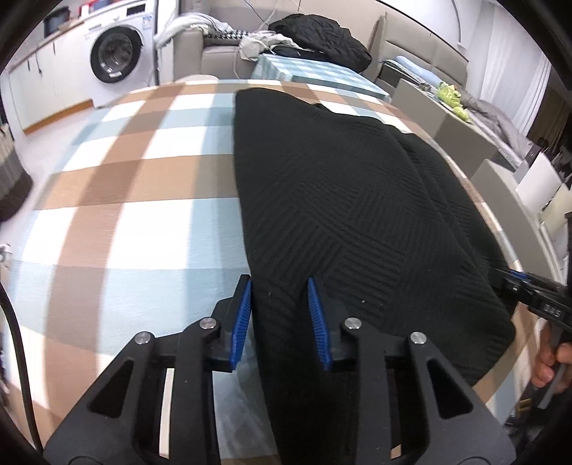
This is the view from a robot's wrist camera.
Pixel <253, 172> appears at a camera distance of 18.9 cm.
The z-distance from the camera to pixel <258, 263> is 13.7 cm.
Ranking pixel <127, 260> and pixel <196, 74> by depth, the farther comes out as pixel <196, 74>.
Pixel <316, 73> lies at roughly 108.0 cm from the camera.
